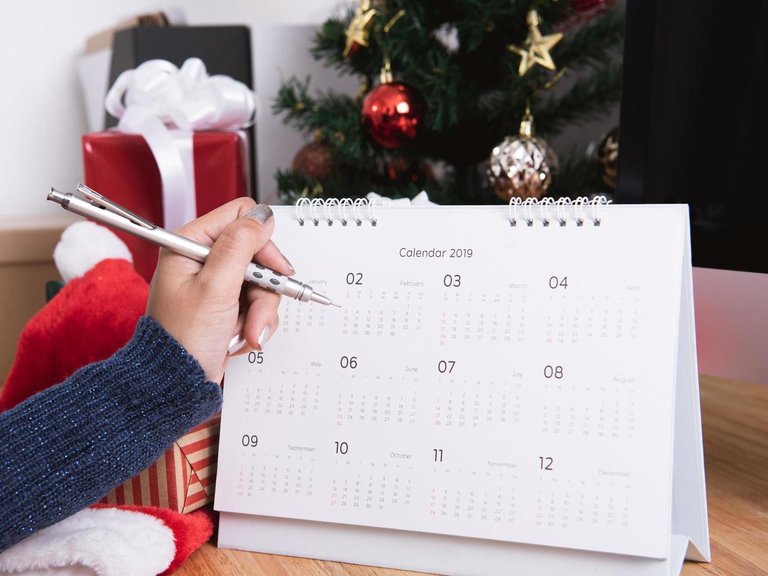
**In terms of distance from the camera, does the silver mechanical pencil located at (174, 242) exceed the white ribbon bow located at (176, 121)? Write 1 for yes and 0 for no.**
0

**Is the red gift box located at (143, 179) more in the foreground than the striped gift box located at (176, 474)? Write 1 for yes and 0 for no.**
0

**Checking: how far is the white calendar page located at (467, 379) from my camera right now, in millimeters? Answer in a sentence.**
Relative to the camera, the white calendar page located at (467, 379) sits at a depth of 472 millimeters.

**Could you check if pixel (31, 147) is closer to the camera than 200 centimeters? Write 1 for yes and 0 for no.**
1

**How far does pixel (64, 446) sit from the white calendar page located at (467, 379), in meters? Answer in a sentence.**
As the crow flies, the white calendar page located at (467, 379) to pixel (64, 446) is 0.180 meters.

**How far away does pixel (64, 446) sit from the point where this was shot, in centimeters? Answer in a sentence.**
The camera sees pixel (64, 446) at a depth of 44.1 centimeters.

